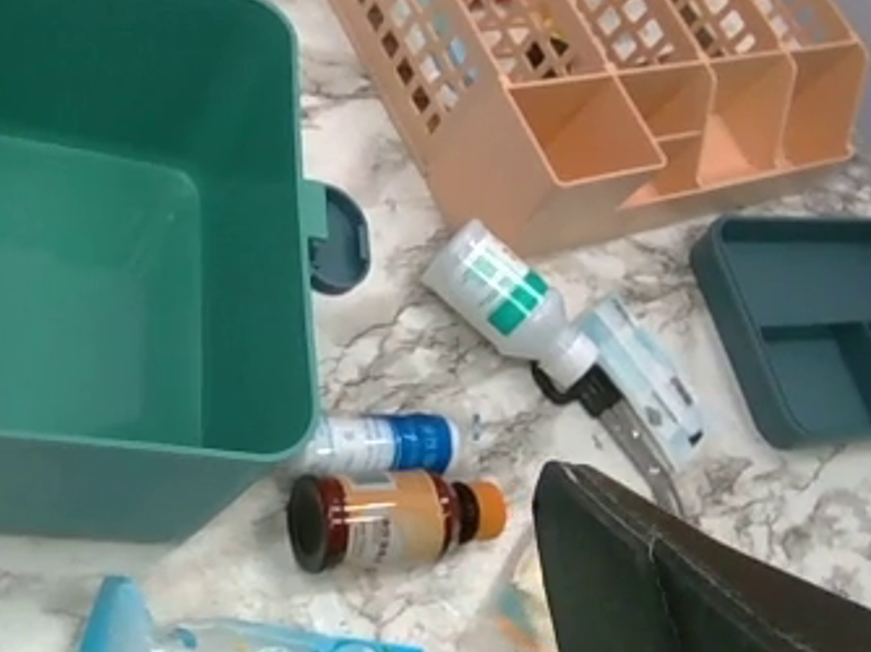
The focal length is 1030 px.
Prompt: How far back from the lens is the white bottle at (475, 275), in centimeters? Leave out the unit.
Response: 53.5

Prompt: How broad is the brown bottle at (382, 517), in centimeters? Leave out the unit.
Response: 4.0

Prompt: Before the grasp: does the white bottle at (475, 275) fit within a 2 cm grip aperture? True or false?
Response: False

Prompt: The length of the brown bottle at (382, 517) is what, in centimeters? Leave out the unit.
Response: 10.4

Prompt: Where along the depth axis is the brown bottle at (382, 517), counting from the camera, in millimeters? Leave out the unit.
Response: 447

